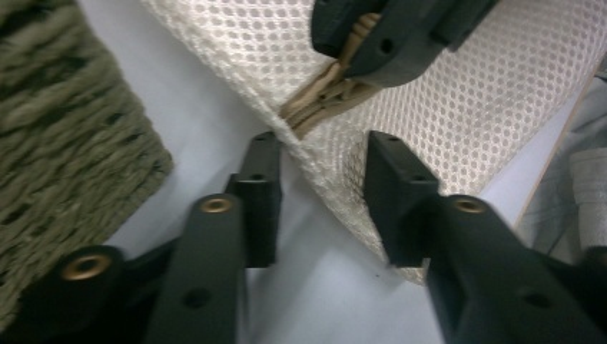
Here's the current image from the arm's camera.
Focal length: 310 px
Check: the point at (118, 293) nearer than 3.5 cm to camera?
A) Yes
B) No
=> B
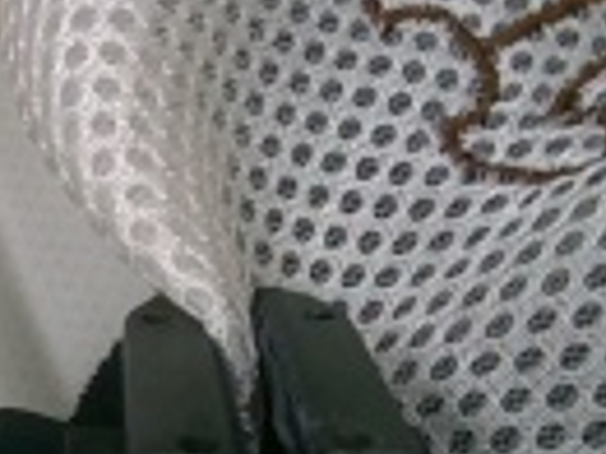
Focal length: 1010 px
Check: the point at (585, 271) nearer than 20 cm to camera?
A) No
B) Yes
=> B
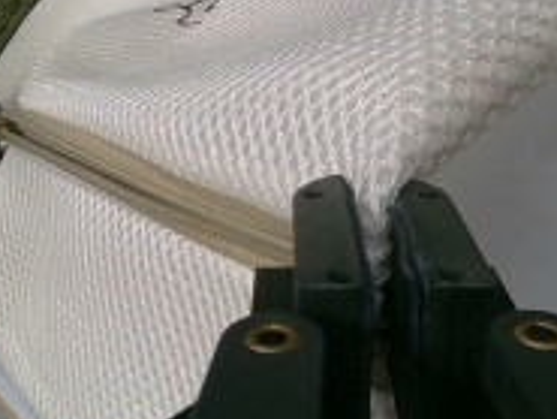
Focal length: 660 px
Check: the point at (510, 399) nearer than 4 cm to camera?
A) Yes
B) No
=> B
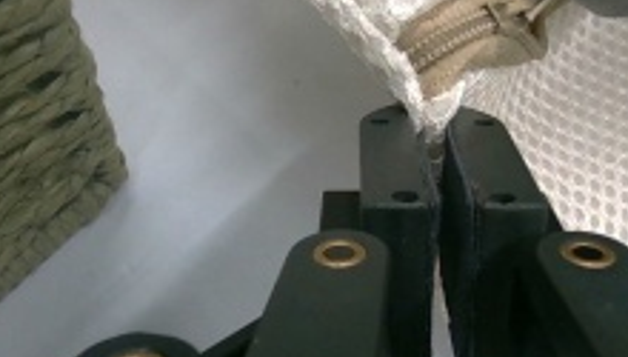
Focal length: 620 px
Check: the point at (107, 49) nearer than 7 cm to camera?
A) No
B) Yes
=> A
